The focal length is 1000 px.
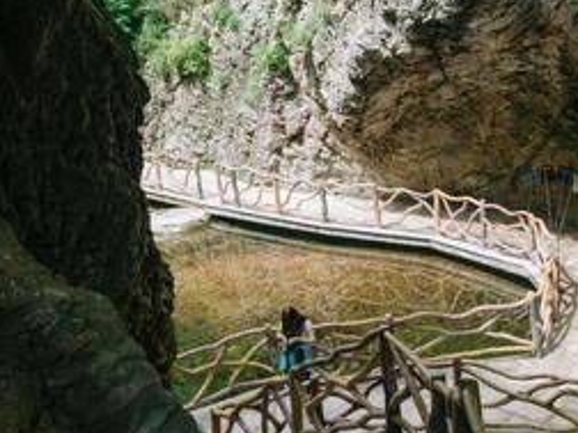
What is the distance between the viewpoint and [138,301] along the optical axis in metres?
7.46

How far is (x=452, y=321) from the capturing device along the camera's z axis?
47.5ft

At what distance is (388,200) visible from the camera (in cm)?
1934

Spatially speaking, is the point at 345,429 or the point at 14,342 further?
the point at 345,429

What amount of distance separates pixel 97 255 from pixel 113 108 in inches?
44.9

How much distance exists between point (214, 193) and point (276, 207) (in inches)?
122

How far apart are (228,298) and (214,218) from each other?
499cm

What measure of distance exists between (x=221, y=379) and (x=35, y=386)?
28.8ft

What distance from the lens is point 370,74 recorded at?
59.2 feet

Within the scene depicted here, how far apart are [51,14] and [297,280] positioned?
38.6 ft

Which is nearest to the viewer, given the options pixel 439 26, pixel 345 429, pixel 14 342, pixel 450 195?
pixel 14 342

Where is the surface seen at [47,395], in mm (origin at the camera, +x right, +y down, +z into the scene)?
(-1051, 777, 4600)

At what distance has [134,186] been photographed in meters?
7.14

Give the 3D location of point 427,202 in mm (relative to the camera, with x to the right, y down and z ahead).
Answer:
(2694, -268, 19286)

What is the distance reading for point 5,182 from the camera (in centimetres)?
589

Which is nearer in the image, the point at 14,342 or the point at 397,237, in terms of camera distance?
the point at 14,342

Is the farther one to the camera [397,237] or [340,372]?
[397,237]

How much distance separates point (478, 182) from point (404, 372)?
1201cm

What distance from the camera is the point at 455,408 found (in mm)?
6097

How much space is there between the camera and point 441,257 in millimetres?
17426

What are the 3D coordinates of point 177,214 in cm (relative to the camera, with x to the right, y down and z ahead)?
(-234, -7, 2180)

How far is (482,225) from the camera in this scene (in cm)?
1687

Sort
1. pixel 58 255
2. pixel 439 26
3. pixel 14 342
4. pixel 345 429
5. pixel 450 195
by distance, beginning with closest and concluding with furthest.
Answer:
pixel 14 342 → pixel 58 255 → pixel 345 429 → pixel 439 26 → pixel 450 195
